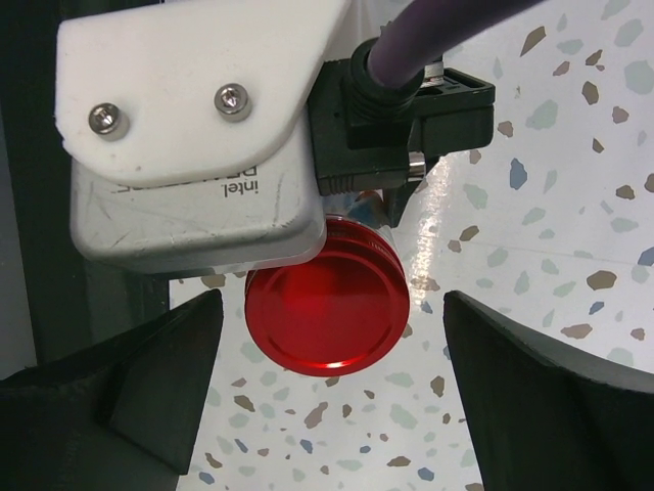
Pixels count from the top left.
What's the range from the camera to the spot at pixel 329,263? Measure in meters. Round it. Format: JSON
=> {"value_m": 0.14}
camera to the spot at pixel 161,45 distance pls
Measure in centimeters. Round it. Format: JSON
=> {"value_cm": 6}
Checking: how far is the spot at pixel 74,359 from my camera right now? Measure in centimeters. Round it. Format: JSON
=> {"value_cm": 9}
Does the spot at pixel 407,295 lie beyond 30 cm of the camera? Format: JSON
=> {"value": false}
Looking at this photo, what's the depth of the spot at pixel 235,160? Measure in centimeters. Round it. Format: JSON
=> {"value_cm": 6}
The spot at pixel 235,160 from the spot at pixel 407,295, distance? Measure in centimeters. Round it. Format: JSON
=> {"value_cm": 10}
